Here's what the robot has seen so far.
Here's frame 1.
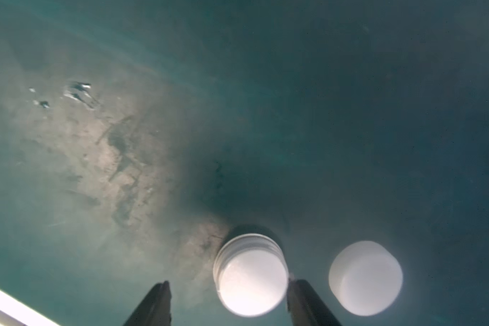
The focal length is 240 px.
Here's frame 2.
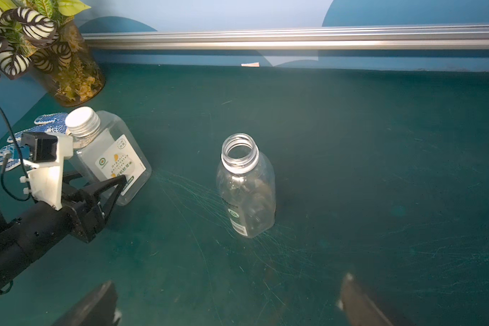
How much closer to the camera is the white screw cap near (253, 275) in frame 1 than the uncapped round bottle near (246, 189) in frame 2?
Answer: 0.147 metres
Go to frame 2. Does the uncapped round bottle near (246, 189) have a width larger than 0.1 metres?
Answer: no
